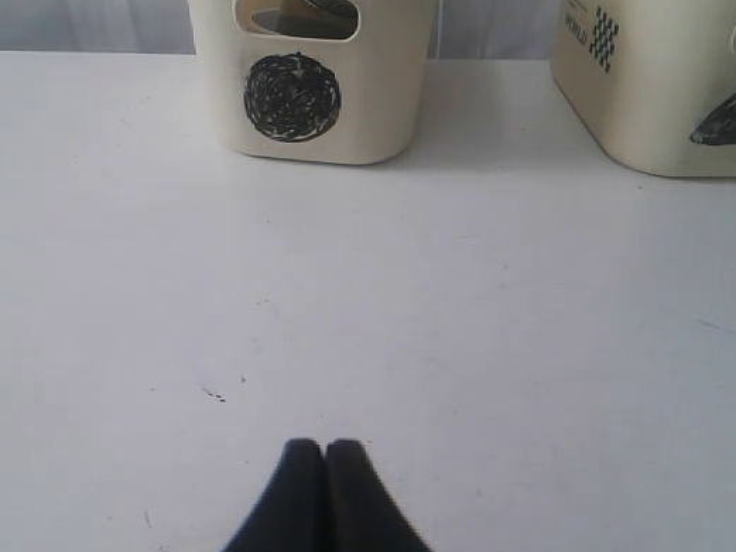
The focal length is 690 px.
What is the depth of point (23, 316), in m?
0.371
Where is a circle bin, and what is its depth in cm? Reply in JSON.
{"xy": [318, 96], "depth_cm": 46.1}
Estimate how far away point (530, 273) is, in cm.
41.1
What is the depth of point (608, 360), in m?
0.354
